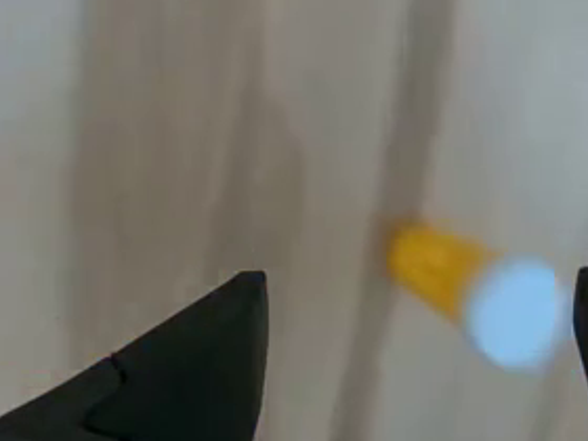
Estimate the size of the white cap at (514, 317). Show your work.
Physical size ≈ 2.6 cm
Edge pixels: (493, 360), (542, 262)
Size in pixels = sqrt((542 - 493)^2 + (360 - 262)^2) = 110 px
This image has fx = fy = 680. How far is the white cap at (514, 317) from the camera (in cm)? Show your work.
Depth = focal length * physical size / size in pixels = 680 * 2.6 / 110 = 16.1 cm
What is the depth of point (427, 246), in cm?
20.2
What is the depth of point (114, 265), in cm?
18.8
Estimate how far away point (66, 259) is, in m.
0.18
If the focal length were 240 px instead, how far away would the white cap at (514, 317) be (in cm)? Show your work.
Depth = focal length * physical size / size in pixels = 240 * 2.6 / 110 = 5.7 cm
